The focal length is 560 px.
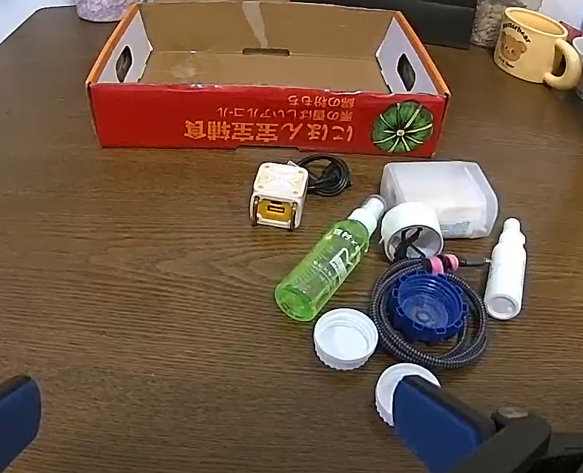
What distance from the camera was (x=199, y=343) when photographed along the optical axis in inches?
13.96

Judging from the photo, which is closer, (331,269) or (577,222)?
(331,269)

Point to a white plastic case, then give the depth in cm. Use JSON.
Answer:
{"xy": [440, 196], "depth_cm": 42.3}

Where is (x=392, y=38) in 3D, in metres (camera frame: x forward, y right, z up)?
(0.642, 0.128, 0.241)

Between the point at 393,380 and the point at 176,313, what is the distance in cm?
15.2

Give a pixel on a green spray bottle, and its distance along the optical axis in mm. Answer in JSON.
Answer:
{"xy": [322, 263], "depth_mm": 373}

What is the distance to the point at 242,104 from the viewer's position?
47.7 cm

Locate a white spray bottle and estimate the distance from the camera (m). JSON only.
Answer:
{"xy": [506, 269], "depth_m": 0.391}

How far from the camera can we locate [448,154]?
1.780ft

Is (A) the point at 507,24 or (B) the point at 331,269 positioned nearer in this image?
(B) the point at 331,269

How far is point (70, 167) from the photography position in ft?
1.589

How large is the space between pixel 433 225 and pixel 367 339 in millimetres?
106

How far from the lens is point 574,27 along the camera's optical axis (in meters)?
0.832

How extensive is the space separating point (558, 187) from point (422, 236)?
20.6 centimetres

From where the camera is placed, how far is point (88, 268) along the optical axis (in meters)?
0.395

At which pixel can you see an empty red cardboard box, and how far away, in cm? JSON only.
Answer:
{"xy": [270, 124], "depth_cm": 49.6}

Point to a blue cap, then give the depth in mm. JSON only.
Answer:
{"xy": [428, 306], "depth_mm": 371}

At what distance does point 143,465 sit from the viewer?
289 millimetres

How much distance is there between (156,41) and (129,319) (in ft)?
1.409

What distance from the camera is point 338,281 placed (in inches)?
14.82

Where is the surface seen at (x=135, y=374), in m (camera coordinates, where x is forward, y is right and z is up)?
(0.333, -0.097, -0.087)

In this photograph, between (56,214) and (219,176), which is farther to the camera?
(219,176)

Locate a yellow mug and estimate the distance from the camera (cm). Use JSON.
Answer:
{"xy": [529, 44], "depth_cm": 66.6}
